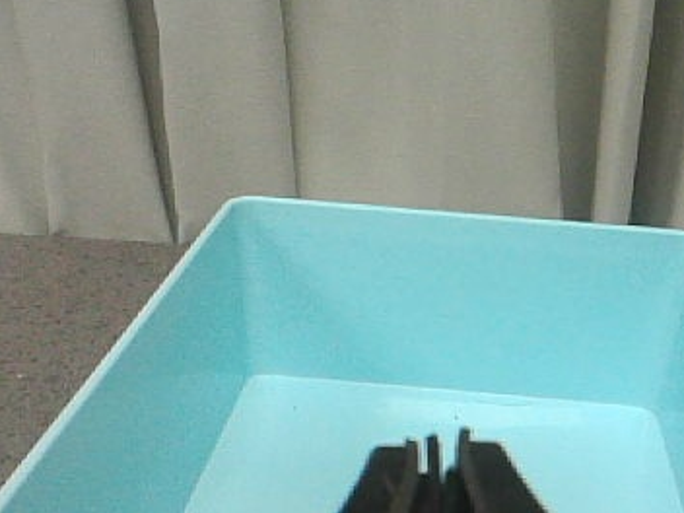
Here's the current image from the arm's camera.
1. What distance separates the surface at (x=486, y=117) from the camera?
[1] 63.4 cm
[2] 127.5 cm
[1]
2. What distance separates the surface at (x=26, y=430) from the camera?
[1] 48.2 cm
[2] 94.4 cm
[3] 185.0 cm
[1]
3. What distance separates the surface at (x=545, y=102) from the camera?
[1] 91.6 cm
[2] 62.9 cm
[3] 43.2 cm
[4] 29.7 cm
[2]
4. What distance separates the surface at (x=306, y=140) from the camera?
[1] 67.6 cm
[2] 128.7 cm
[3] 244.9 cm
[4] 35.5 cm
[1]
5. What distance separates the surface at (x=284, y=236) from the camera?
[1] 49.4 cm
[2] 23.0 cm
[1]
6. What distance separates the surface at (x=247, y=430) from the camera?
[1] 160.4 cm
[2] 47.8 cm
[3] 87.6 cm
[2]
